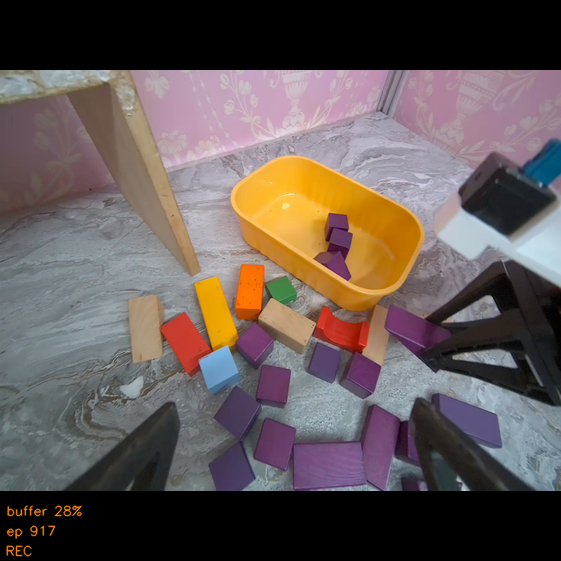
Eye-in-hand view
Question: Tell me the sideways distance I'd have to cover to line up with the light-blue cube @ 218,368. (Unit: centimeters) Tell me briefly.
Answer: Roughly 7.5 cm left for the light-blue cube @ 218,368.

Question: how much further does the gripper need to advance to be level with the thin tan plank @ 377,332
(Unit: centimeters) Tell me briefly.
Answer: Around 16.0 cm forward.

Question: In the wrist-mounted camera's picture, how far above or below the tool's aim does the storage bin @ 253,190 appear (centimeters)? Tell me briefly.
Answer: 3.6 cm up in the tool frame.

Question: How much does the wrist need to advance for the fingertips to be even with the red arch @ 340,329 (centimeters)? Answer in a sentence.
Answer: The red arch @ 340,329 is 16.2 cm ahead.

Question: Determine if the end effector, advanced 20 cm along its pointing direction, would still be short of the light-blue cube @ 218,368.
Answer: no

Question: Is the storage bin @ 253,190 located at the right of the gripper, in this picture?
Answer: no

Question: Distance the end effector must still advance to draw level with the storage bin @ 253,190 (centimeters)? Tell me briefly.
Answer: 30.2 cm in the pointing direction.

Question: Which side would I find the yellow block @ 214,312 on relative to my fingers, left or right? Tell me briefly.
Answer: Left, I think.

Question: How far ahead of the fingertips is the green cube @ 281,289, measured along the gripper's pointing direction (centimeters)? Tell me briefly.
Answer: 19.9 cm along the approach axis.

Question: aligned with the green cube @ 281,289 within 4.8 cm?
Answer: no

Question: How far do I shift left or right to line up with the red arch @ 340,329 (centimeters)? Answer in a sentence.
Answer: My estimate is 5.4 cm right.

